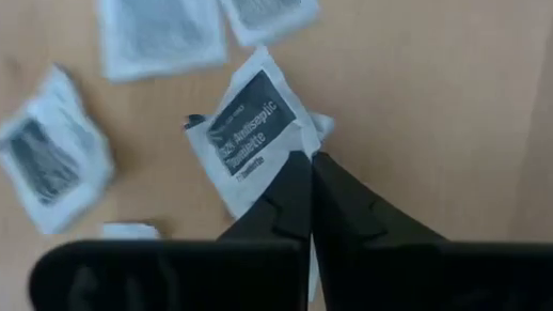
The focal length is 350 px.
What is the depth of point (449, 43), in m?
0.111
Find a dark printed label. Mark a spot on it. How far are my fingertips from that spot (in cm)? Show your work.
Where the fingertips would meet: pixel (309, 178), depth ≈ 10.9 cm
Dark printed label: pixel (256, 117), depth ≈ 12.2 cm
Ahead = object depth − fingertip depth = 12.2 − 10.9 = 1.3 cm
Right of the fingertips ≈ -1.7 cm
Down from the fingertips ≈ -1.9 cm
Total distance = √(ahead² + right² + down²) = √(1.3² + (-1.7)² + (-1.9)²) = 2.9 cm
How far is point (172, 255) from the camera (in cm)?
3.3
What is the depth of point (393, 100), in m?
0.115
